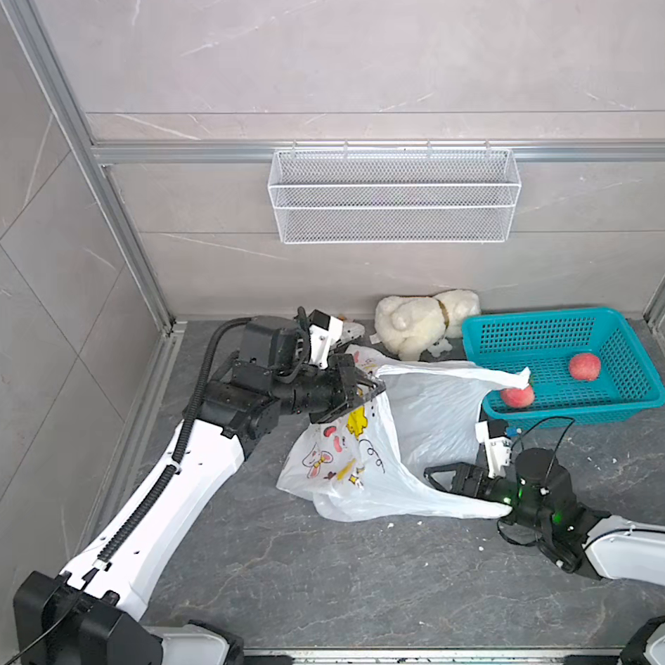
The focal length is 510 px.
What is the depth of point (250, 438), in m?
0.544
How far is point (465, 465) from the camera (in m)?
0.761
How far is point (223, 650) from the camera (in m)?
0.641
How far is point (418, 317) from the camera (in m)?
1.083
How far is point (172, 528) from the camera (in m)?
0.461
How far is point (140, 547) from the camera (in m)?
0.434
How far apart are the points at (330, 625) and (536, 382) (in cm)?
63.2
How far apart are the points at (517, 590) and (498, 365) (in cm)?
47.4
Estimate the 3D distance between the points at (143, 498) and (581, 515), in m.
0.541
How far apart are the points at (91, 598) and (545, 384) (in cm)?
92.4
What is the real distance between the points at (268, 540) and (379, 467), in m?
0.292
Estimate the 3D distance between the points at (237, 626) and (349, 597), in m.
0.180
